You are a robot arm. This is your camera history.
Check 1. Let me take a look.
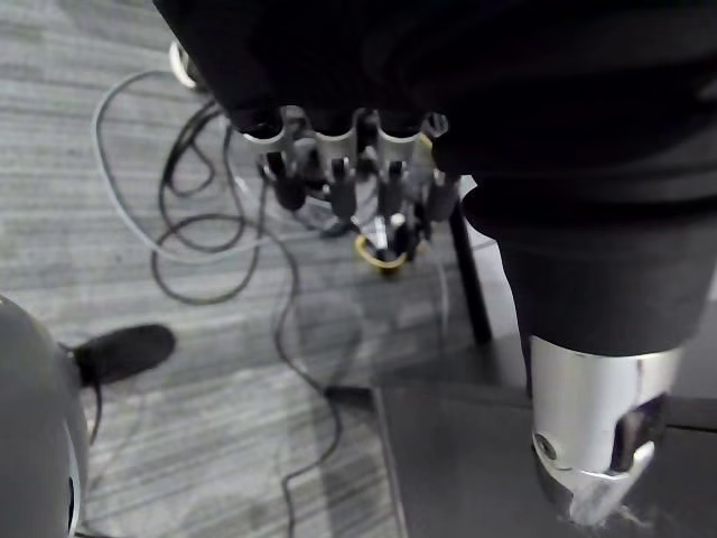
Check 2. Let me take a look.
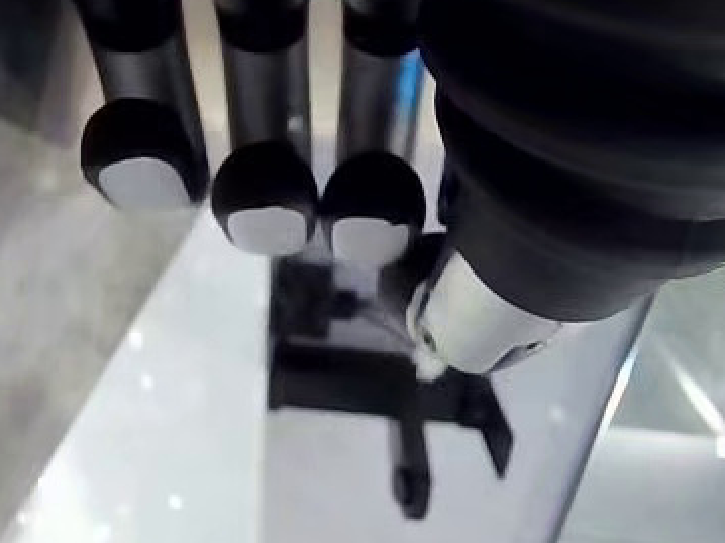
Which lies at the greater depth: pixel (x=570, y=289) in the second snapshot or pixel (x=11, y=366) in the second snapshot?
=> Pixel (x=11, y=366) in the second snapshot is the farther one.
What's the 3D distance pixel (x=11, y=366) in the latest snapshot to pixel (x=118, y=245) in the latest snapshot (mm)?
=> Approximately 36 mm.
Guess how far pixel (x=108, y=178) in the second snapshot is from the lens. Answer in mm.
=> It's roughly 89 mm from the lens.
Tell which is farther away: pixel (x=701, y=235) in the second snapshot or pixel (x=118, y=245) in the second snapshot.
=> Pixel (x=118, y=245) in the second snapshot is further.
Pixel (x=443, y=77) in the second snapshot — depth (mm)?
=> Close to 61 mm.
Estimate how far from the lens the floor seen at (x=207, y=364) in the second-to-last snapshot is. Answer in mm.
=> 564 mm or so.
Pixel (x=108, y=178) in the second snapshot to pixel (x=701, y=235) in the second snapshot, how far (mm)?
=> About 77 mm, straight-line.
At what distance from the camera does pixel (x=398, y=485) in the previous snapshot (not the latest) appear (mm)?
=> About 419 mm from the camera.
